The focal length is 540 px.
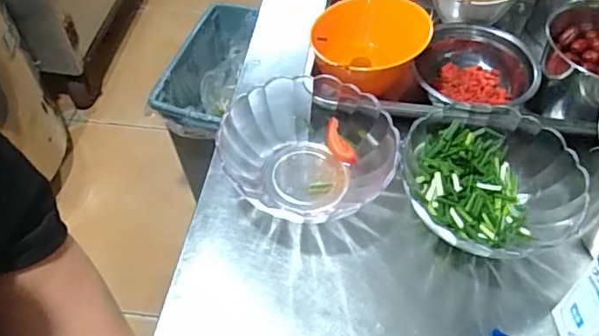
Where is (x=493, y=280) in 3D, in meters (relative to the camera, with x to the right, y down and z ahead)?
(0.207, 0.120, 0.580)

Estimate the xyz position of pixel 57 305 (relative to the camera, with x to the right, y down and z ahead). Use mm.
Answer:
(-163, 92, 374)

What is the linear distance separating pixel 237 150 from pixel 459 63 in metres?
0.353

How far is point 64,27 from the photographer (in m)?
1.607

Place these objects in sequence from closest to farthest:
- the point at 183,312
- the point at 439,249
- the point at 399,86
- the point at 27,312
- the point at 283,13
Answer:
the point at 27,312, the point at 183,312, the point at 439,249, the point at 399,86, the point at 283,13

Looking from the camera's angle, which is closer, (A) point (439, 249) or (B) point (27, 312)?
(B) point (27, 312)

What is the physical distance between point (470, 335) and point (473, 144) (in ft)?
0.732

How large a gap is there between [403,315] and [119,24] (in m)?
1.892

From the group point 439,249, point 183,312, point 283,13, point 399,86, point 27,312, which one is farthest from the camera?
point 283,13

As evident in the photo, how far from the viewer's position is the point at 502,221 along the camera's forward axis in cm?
60.7

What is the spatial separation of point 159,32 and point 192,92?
3.862ft

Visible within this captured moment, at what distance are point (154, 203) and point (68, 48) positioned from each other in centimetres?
57.4

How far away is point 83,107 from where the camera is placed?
186.0 cm

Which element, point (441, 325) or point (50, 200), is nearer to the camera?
point (50, 200)

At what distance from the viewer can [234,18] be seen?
1.416 metres

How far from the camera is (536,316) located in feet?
1.820

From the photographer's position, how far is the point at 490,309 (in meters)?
0.559

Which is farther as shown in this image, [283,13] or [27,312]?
[283,13]

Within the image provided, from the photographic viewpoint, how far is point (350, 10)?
704mm

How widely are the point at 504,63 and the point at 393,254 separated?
0.339m

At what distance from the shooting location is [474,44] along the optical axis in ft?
2.475

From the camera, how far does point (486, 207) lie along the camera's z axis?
2.021ft

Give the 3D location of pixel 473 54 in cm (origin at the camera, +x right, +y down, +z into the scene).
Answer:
(24.6, -16.1, 75.6)
